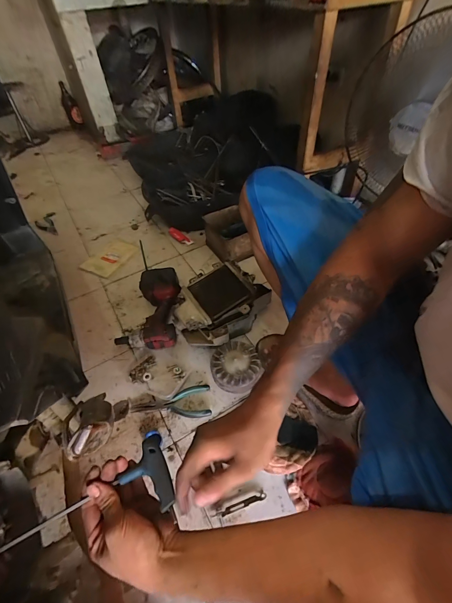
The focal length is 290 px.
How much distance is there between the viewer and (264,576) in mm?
273

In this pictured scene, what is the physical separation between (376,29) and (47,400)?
1.682m

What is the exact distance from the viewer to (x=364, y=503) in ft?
1.110

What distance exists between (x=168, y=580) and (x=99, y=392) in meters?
0.537

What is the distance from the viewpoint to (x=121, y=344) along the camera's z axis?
856mm

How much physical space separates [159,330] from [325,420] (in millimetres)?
484

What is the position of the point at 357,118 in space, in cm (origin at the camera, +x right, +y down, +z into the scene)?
(50.6, -70.2, 111.4)

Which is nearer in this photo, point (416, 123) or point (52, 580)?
point (52, 580)

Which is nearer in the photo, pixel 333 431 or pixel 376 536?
pixel 376 536

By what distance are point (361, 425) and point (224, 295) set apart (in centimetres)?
47.9

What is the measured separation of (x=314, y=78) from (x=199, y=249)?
2.231 ft

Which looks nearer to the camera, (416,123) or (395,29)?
(416,123)

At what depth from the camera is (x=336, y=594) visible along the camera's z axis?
247 millimetres

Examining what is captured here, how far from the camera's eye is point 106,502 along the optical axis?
1.069ft

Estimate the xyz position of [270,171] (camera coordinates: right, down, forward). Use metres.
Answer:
(0.072, -0.213, 0.476)

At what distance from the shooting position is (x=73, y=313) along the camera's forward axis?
3.167 ft

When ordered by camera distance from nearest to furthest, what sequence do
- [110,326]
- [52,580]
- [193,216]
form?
1. [52,580]
2. [110,326]
3. [193,216]

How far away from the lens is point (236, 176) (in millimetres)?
1529

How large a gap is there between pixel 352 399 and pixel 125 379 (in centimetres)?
56.6

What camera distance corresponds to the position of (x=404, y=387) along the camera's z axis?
34.6 cm

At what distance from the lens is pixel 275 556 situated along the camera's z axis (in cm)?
27.8

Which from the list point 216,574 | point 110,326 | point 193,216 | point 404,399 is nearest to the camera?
point 216,574

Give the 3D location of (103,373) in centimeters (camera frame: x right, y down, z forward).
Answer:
(-33.8, 19.7, 79.8)
